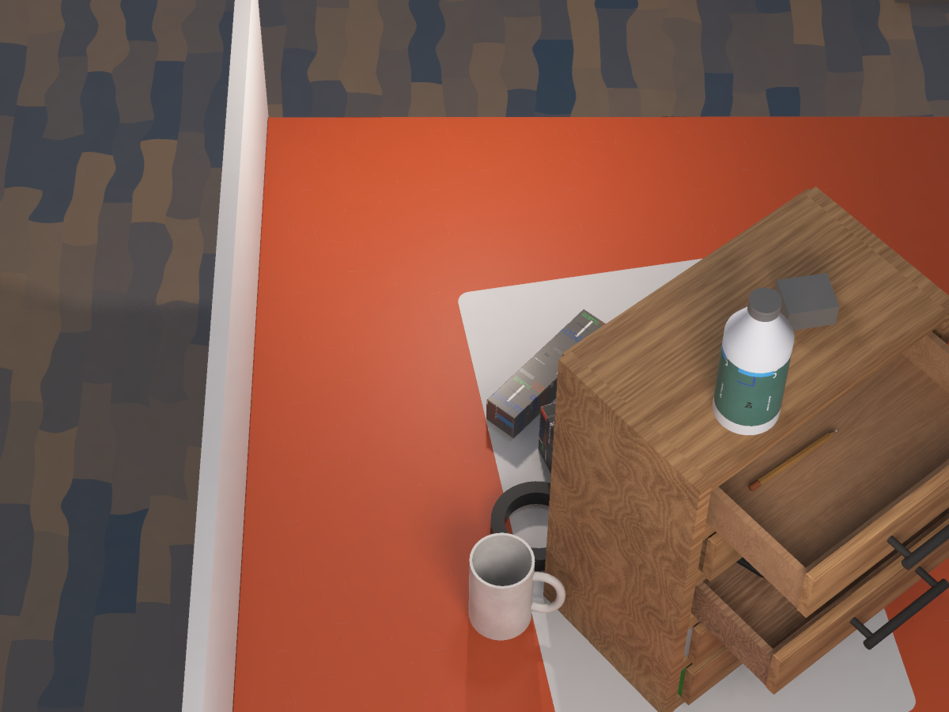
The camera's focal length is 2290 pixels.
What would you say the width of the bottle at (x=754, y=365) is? About 0.2 ft.
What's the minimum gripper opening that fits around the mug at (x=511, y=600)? About 0.3 ft.
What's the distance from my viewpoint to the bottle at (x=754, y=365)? About 6.9 ft.
